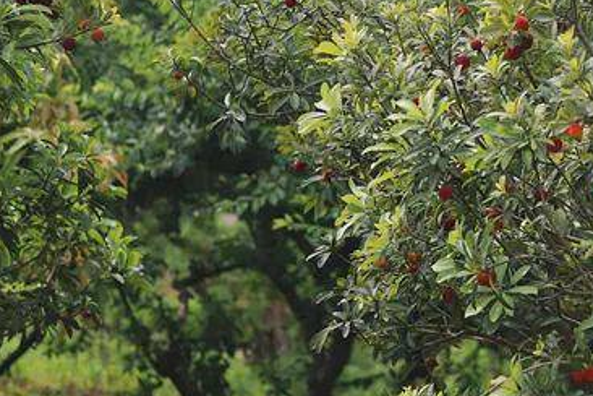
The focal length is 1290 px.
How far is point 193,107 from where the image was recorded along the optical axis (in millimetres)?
10028

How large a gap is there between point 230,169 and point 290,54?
4800 mm

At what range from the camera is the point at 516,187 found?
4.03 meters

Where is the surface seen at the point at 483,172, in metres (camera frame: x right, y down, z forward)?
(0.60, -0.08, 4.13)

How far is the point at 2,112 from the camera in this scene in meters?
6.51

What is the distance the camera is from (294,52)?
5.98m

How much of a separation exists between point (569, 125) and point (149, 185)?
7.58m

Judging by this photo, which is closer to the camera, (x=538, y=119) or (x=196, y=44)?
(x=538, y=119)

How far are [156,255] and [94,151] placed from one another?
4.18 meters

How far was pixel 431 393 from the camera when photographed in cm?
425

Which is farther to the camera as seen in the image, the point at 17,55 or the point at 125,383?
the point at 125,383

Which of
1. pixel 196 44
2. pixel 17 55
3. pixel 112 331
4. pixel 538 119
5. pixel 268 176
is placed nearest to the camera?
pixel 538 119

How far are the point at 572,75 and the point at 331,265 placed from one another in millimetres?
7643

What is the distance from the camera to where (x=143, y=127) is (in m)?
10.4

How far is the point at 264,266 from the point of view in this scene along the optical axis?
11.4m

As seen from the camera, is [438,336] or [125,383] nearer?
[438,336]

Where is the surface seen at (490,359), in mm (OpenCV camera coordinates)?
(1829, 1526, 12158)

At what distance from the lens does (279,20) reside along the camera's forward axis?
20.0 ft

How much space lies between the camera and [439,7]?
16.4 feet

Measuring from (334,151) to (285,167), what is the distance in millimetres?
4498

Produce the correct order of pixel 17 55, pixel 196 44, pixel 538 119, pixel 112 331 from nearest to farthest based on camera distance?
pixel 538 119 < pixel 17 55 < pixel 196 44 < pixel 112 331

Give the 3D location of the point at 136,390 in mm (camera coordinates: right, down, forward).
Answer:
(-1663, 2011, 13935)

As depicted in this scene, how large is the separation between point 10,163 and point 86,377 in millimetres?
8361
